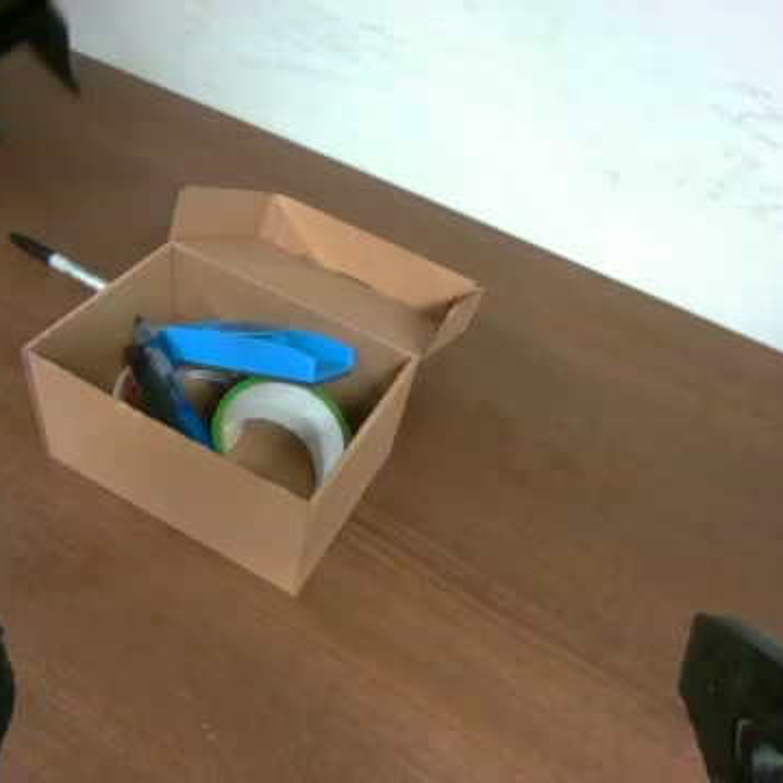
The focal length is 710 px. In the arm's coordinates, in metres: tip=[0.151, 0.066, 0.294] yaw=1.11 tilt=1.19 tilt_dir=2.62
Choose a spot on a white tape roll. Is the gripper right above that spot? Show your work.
White tape roll: pixel (294, 405)
Where the gripper would land: below the picture
Error right in the picture ≈ -0.001 m
Error up in the picture ≈ 0.267 m
Picture right, in the arm's axes = (cos(yaw), sin(yaw)) = (cos(1.11), sin(1.11)) = (0.445, 0.896)
Picture up, in the arm's axes = (-sin(yaw), cos(yaw)) = (-0.896, 0.445)
Move = error right × picture right + error up × picture up = -0.001 × (0.445, 0.896) + 0.267 × (-0.896, 0.445) = (-0.240, 0.118) m
Goal = tip + move = (0.151, 0.066) + (-0.240, 0.118) = (-0.089, 0.184) m
Length of the move = √((-0.240)² + 0.118²) = 0.267 m
Lined up (within 0.02 m)? 0.267 ≥ 0.02, so no
